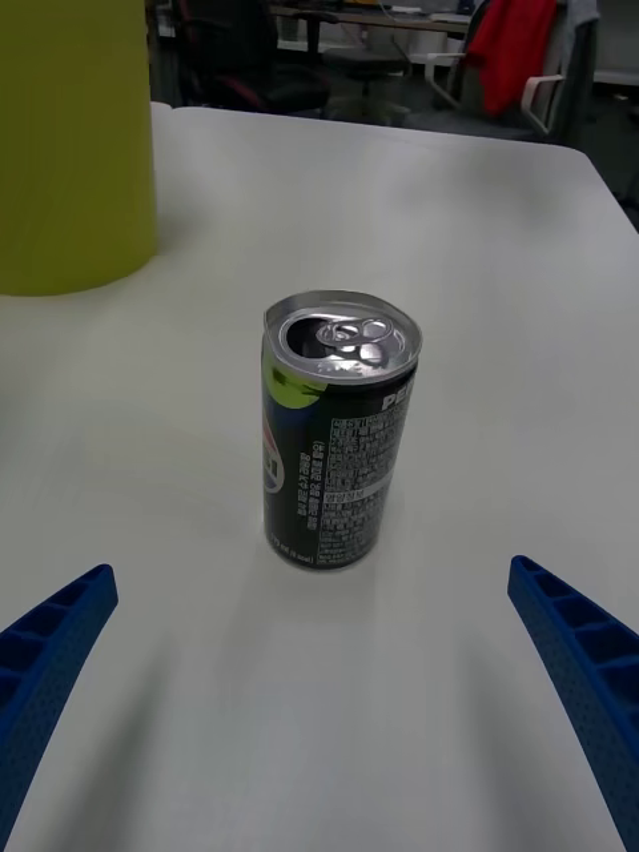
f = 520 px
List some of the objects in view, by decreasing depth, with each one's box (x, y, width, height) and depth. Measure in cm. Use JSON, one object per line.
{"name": "black office chair", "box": [322, 32, 89, 92], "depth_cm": 334.3}
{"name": "red jacket", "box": [466, 0, 90, 116], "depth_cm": 234.3}
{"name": "black office chair", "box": [405, 0, 193, 148], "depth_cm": 233.4}
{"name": "black office chair", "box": [173, 0, 157, 113], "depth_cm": 226.3}
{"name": "yellow-green cylindrical container", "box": [0, 0, 156, 296], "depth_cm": 34.7}
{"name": "black soda can", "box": [262, 292, 160, 278], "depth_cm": 15.8}

